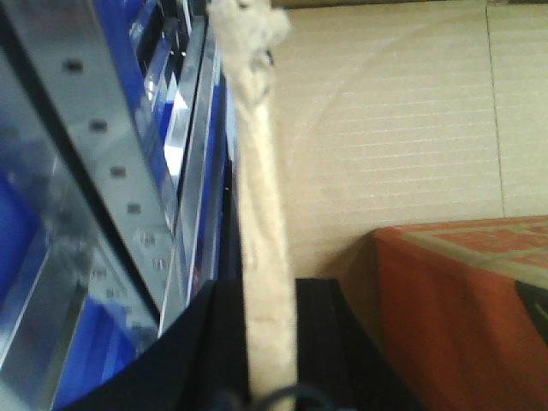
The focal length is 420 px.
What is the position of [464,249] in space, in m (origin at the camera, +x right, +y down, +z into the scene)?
(0.089, 0.028, 0.191)

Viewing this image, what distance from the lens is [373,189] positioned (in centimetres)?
26.2

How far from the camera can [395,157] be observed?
26.3 cm

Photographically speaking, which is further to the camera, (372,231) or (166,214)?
(166,214)

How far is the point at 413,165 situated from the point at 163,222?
0.690 feet

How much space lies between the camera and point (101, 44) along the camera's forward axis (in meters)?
0.24

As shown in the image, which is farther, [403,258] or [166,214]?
[166,214]

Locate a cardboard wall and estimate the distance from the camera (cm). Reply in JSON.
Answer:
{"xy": [385, 128], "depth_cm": 26.4}

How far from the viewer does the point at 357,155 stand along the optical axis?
263mm

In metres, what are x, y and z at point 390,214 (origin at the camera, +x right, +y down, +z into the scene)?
(0.078, 0.017, 0.262)

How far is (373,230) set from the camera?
0.26 meters

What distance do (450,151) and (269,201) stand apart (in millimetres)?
225

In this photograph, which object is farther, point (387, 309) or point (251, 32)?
point (387, 309)

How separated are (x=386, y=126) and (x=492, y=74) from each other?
0.07 metres

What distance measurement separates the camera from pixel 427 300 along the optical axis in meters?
0.21

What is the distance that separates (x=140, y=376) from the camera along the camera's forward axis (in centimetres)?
7.1

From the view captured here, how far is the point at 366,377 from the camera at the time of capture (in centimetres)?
7.2

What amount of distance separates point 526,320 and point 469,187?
0.471 feet
